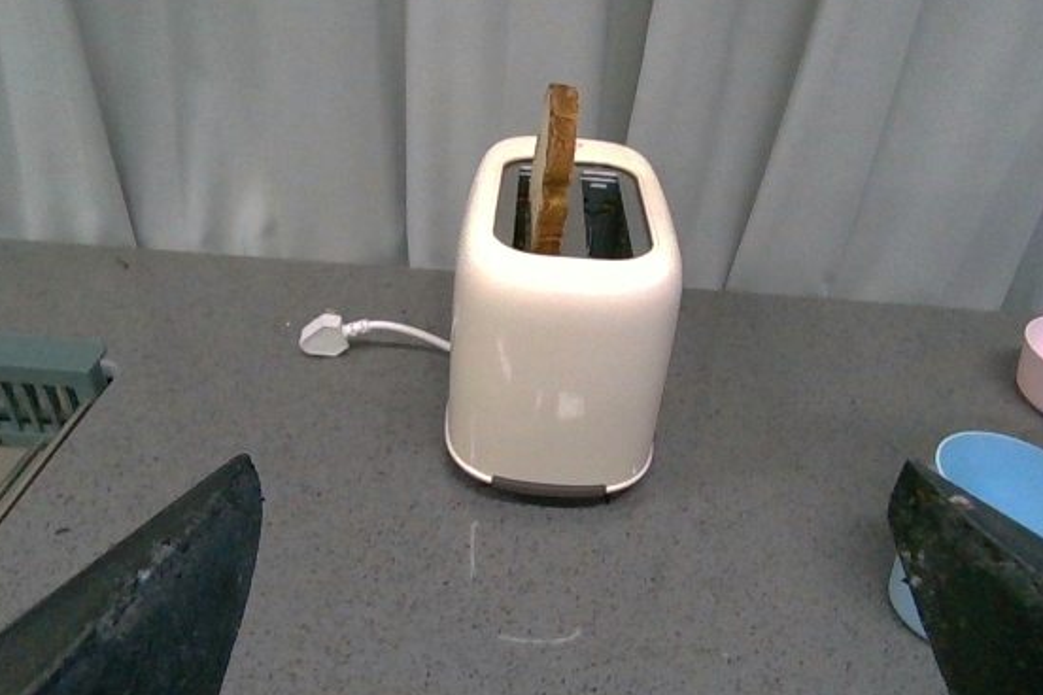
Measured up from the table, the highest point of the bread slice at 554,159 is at 24 cm.
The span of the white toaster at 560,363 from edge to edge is 13 cm.
